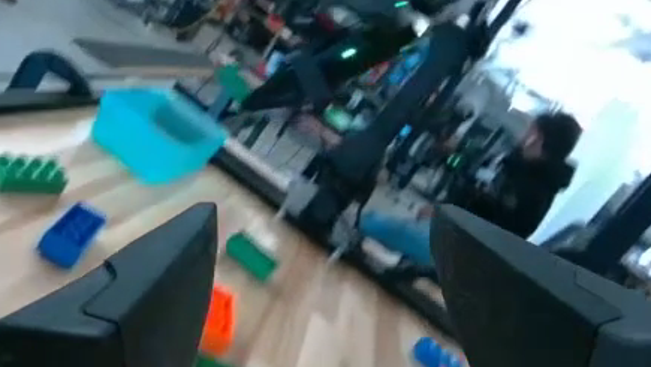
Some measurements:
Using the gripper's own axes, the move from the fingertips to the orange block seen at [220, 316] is 71 mm to the left, 230 mm down and 249 mm forward.
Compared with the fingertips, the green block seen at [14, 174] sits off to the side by 256 mm to the left.
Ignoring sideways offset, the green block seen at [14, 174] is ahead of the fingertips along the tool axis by 295 mm.
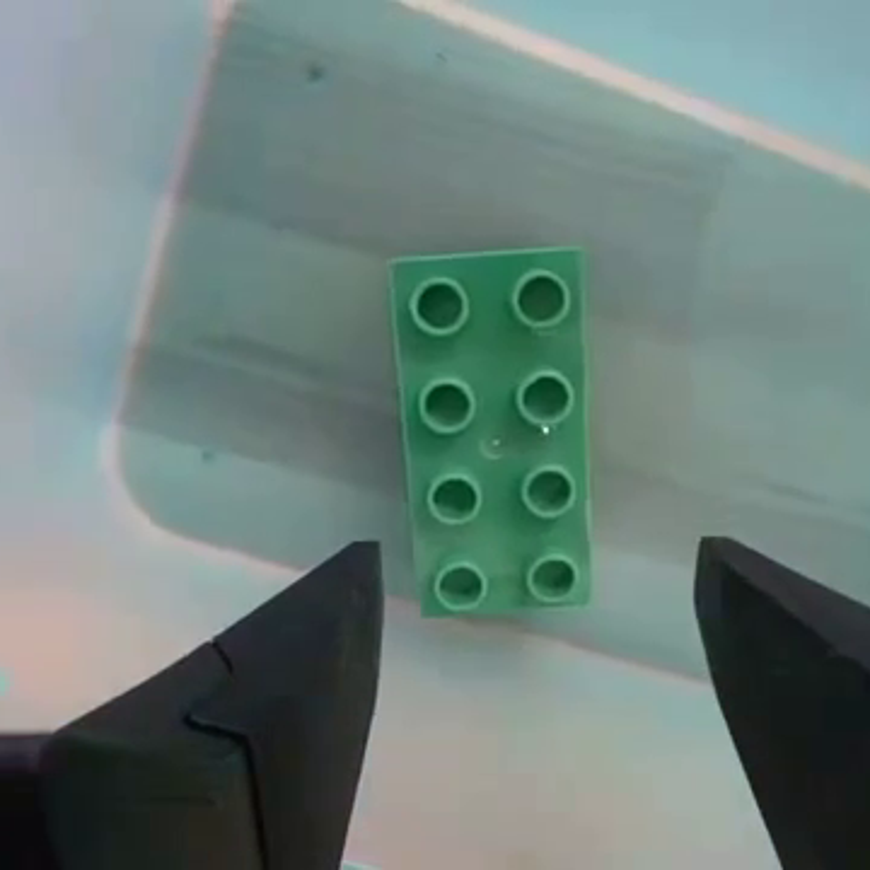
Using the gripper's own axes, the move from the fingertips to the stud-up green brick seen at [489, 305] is 8 mm to the left, 30 mm up and 33 mm forward.
